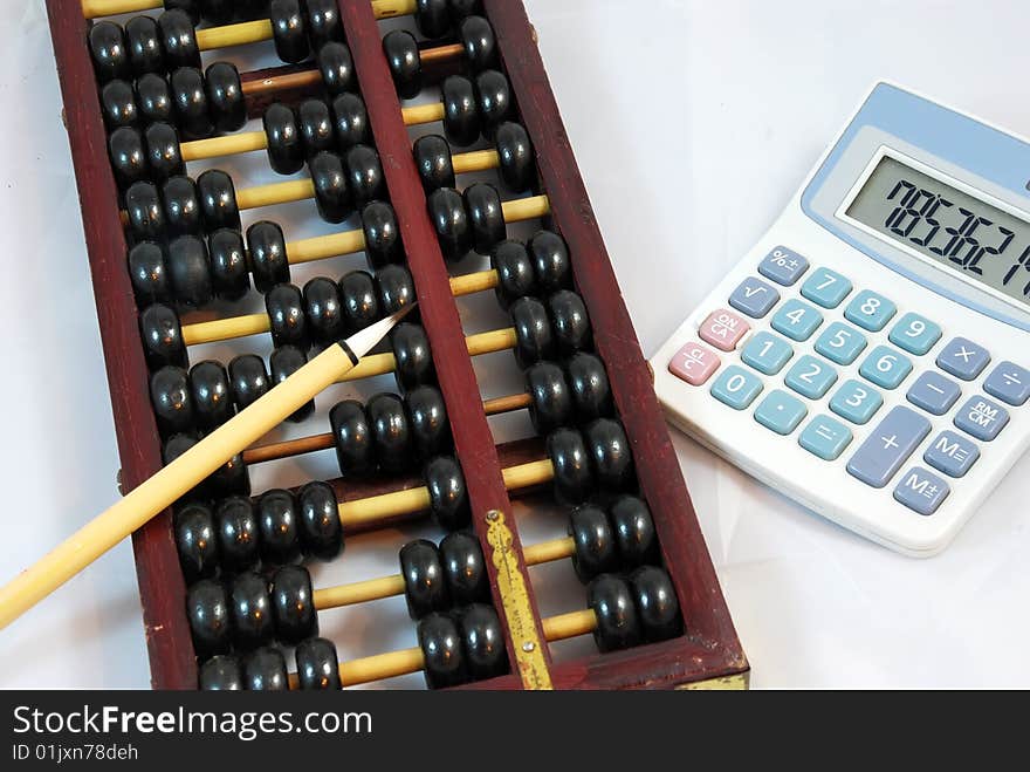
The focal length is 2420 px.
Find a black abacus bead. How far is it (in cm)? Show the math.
Position in the image: (320, 521)
Opposite edges: (314, 482), (324, 559)
Size in the image = √((324 - 314)² + (559 - 482)²) = 78 px
Real size ≈ 1.8 cm
Distance = focal length × real size / size in the image = 2420 × 1.8 / 78 = 55.8 cm
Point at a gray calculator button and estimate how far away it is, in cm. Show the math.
Position in the image: (888, 446)
Opposite edges: (859, 478), (918, 414)
Size in the image = √((918 - 859)² + (478 - 414)²) = 87 px
Real size ≈ 2.0 cm
Distance = focal length × real size / size in the image = 2420 × 2.0 / 87 = 55.6 cm
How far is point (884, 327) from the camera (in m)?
0.592
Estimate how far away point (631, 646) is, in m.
0.538
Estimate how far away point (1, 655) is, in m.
0.552
